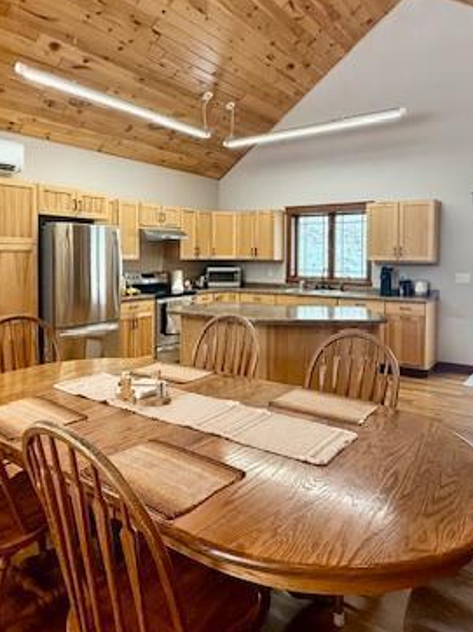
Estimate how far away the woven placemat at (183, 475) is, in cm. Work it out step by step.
Edges: (121, 475), (242, 475)
Actual size ≈ 34.5 cm
Apparent size = 242 - 121 = 121 px
Focal length ≈ 470 px
Depth = focal length · actual size / apparent size = 470 · 34.5 / 121 = 134.0 cm
